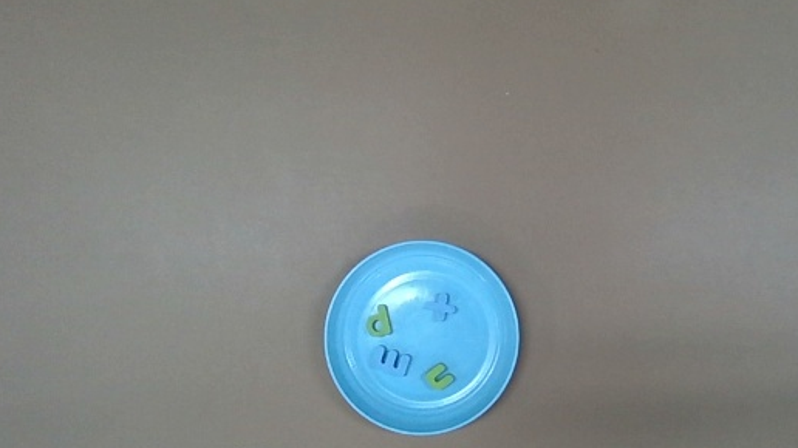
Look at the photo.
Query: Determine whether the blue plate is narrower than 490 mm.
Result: Yes
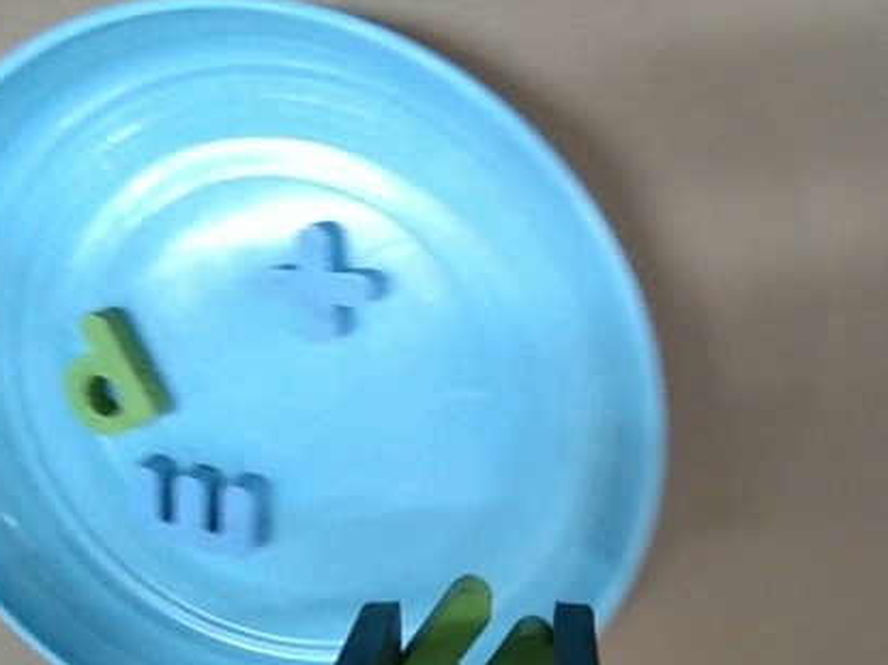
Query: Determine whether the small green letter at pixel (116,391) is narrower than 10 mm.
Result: No
